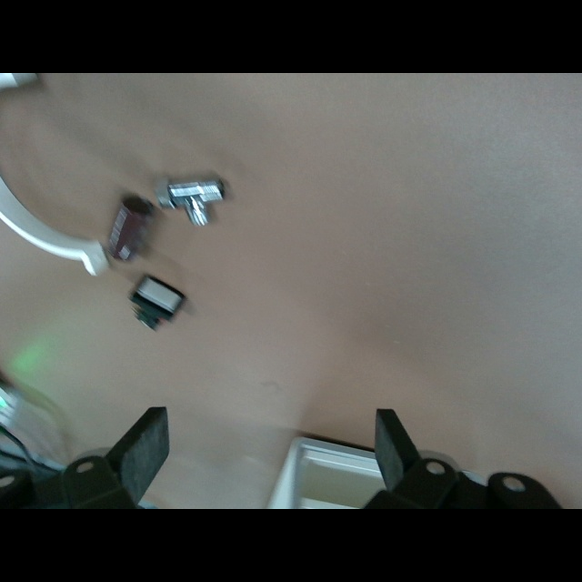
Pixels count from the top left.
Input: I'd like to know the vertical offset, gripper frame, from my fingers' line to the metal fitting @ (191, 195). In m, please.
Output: 0.135 meters up in the tool frame.
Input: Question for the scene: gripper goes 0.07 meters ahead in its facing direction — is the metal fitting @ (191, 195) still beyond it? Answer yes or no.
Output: yes
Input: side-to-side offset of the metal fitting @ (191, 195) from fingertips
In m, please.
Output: My estimate is 0.079 meters left.
